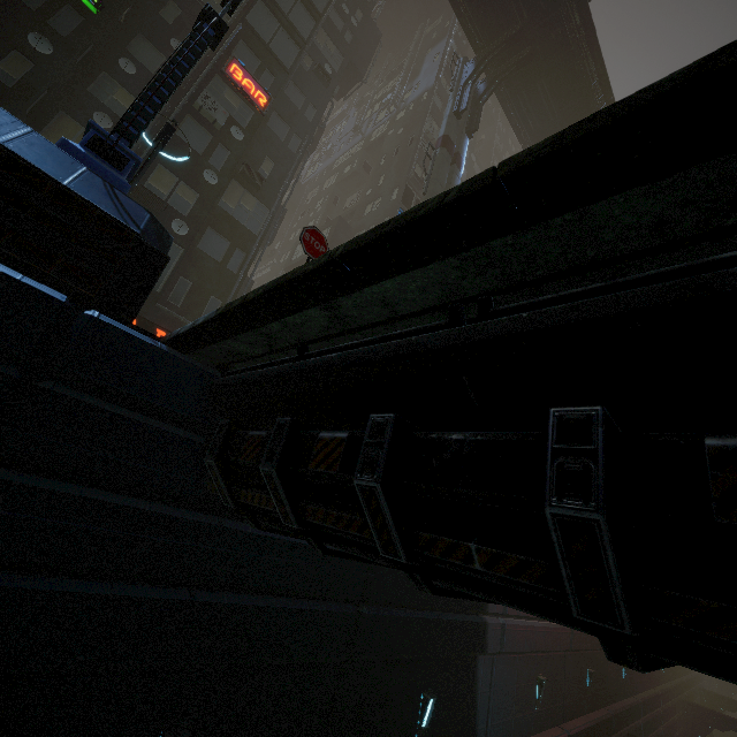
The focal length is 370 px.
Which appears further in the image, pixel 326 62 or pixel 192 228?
pixel 326 62

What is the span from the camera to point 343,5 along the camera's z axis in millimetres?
26438

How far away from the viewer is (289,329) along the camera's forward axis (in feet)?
13.1

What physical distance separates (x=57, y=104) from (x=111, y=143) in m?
12.6

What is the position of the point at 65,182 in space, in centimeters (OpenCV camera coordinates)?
(-393, -241, 477)

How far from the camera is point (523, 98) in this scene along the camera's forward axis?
24266mm

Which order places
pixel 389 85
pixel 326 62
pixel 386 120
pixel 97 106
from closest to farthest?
pixel 97 106 < pixel 326 62 < pixel 386 120 < pixel 389 85

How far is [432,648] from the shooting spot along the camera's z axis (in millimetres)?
8086

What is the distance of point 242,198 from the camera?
19.0 meters

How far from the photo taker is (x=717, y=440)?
1.56m

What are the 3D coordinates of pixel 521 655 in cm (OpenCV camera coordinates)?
(471, 888, 1138)

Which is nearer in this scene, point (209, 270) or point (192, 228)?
point (192, 228)

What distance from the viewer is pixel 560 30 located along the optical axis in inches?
821

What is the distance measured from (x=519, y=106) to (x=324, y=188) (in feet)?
67.1

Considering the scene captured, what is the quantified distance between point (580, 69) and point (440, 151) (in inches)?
432

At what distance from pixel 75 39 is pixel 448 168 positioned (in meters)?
16.5

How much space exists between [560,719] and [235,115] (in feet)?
91.8

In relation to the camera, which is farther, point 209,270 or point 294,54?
point 294,54

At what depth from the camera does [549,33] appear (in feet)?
69.2

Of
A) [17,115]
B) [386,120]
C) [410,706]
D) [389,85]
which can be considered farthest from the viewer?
[389,85]

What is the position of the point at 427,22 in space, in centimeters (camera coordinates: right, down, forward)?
(631, -3680, 3919)

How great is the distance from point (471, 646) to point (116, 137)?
42.8 ft

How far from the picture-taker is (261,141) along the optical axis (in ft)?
66.0
